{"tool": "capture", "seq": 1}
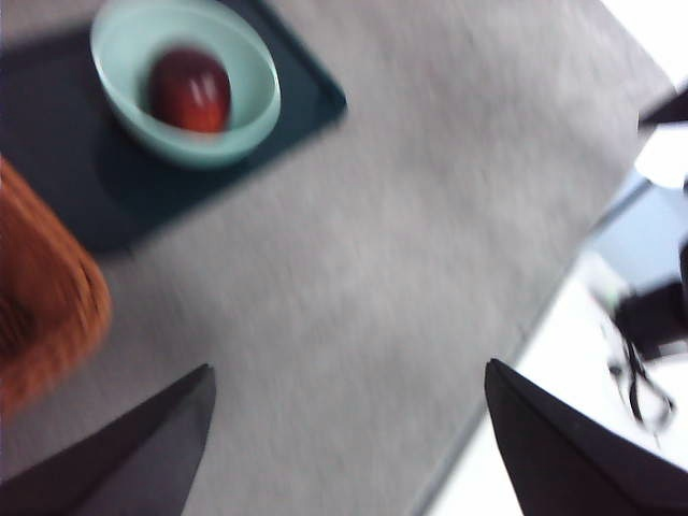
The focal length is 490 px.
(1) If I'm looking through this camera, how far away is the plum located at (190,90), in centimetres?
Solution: 33.8
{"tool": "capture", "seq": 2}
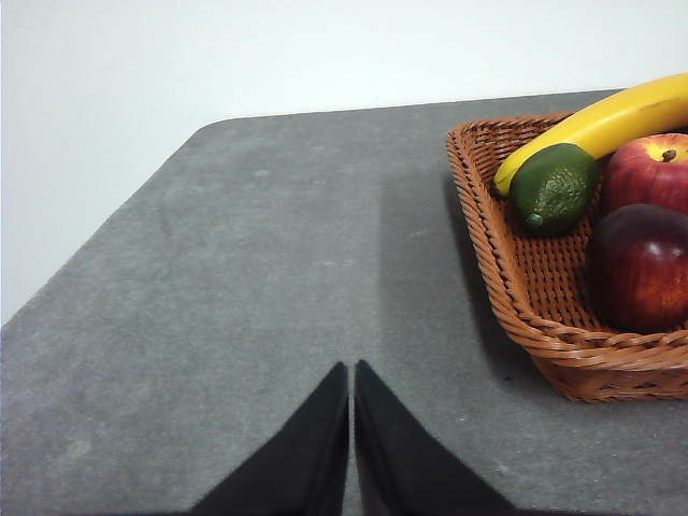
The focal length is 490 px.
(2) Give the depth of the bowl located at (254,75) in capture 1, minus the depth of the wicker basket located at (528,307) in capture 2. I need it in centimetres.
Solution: 16.6
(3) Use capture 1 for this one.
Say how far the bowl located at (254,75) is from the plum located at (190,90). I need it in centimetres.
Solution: 6.6
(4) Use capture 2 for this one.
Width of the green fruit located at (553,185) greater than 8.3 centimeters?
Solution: No.
